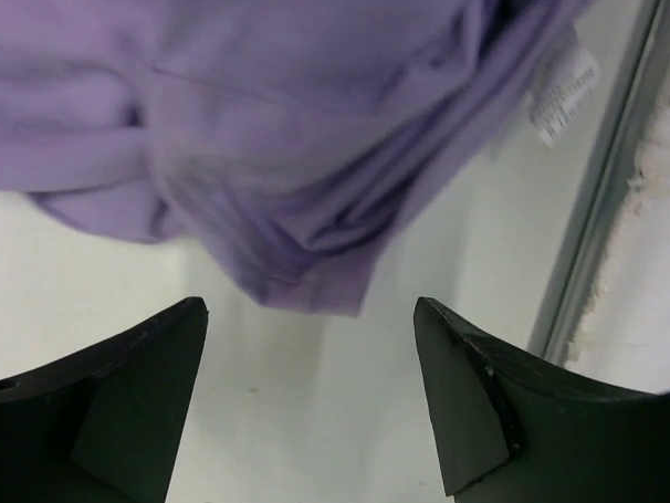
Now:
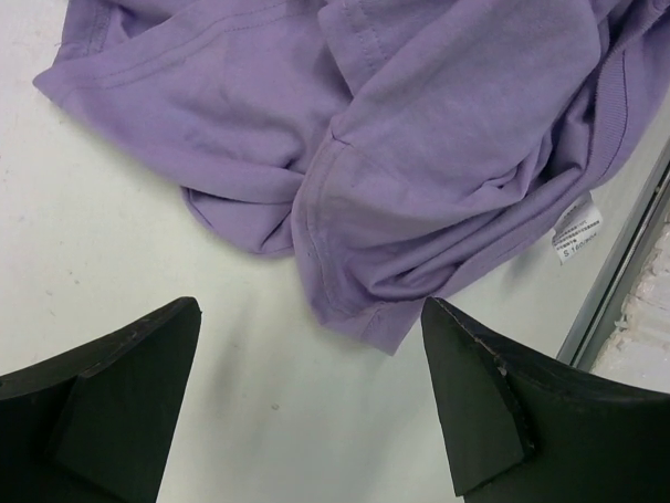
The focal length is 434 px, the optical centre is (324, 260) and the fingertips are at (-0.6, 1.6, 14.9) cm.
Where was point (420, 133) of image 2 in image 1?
[283, 18]
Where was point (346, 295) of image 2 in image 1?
[284, 256]
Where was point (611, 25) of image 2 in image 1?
out of view
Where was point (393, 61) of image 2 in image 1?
out of view
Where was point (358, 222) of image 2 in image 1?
[255, 171]
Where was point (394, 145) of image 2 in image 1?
[250, 52]
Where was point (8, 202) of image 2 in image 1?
out of view
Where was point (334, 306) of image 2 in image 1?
[272, 276]
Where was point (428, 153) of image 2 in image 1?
[306, 47]
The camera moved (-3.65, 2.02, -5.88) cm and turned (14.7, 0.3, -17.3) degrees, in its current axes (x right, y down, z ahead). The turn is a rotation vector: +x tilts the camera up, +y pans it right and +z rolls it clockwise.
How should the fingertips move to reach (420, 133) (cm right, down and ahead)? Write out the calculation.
Match in image 1: (283, 18)
Lens distortion: small
Corrected for the turn = (283, 18) rotated by (-14.7, -0.3, 17.3) degrees = (336, 145)
Parallax in x = 336 - 420 = -84 px
Pixels from centre = 336 - 324 = 12 px
Depth = (focal length * move right - pixels from centre * move ahead) / parallax = (434 * (-3.65) - 12 * (-5.88)) / (-84) = (-1584.1 - (-70.56)) / (-84) = -1513.54 / (-84) = 18.0 cm
Right of the camera = (x - centre x) * depth / focal length = (420 - 324) * 18.0 / 434 = 4.0 cm
Down from the camera = (y - centre y) * depth / focal length = (133 - 260) * 18.0 / 434 = -5.3 cm
From the fingertips = (right, down, depth) - fingertips = (4.0, -5.3, 18.0) - (-0.6, 1.6, 14.9) = (4.6, -6.9, 3.1) cm
Between the fingers? no
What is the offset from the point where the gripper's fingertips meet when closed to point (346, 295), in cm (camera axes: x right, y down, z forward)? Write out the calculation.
Match in image 1: (284, 256)
Lens distortion: small
Corrected for the turn = (284, 256) rotated by (-14.7, -0.3, 17.3) degrees = (267, 355)
Parallax in x = 267 - 346 = -79 px
Pixels from centre = 267 - 324 = -57 px
Depth = (focal length * move right - pixels from centre * move ahead) / parallax = (434 * (-3.65) - (-57) * (-5.88)) / (-79) = (-1584.1 - 335.16) / (-79) = -1919.26 / (-79) = 24.3 cm
Right of the camera = (x - centre x) * depth / focal length = (346 - 324) * 24.3 / 434 = 1.2 cm
Down from the camera = (y - centre y) * depth / focal length = (295 - 260) * 24.3 / 434 = 2.0 cm
From the fingertips = (right, down, depth) - fingertips = (1.2, 2.0, 24.3) - (-0.6, 1.6, 14.9) = (1.8, 0.4, 9.4) cm
Between the fingers? no
